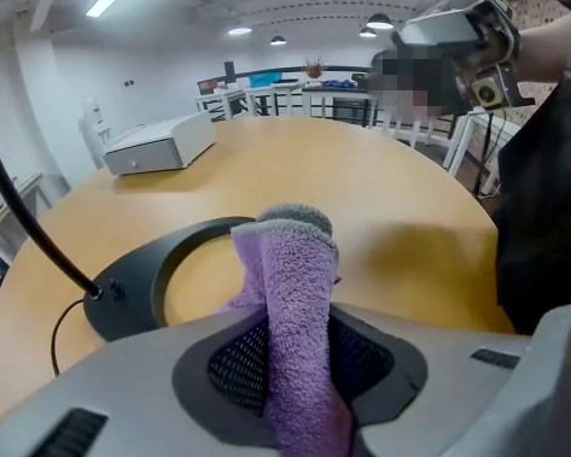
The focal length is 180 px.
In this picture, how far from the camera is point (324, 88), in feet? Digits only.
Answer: 4.0
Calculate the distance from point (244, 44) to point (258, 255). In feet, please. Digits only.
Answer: 20.8
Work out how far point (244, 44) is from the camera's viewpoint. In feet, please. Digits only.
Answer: 11.8
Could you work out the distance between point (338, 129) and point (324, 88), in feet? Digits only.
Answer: 4.0
